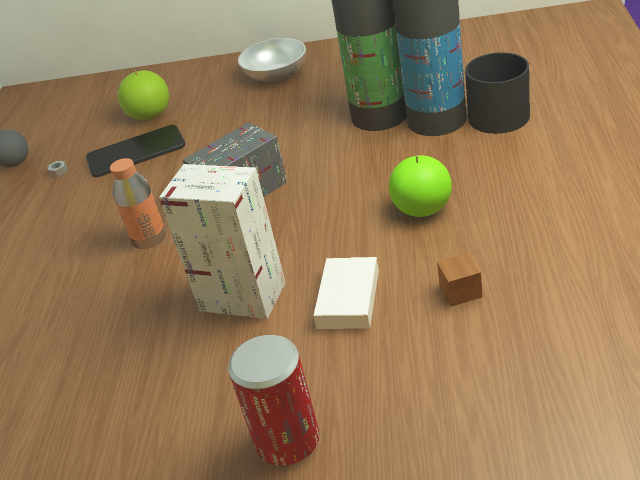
Q: How far do you reckon point (365, 97) is from the ball at (12, 148)? Roughly is fine.
A: 0.56 m
Q: What's nearer the camera in this picture, the can at (274, 399) or the ball at (12, 148)?
A: The can
Q: What's the camera depth reading for the box at (346, 293)? Roughly is fine.
A: 0.97 m
Q: Please compute the straight-line distance between the block at (459, 279) and the box at (346, 293). Roughly is fine.
A: 0.13 m
Q: Is point (2, 137) in front of the block at (459, 279), as seen from the camera? Write 1 for yes and 0 for no.
A: 0
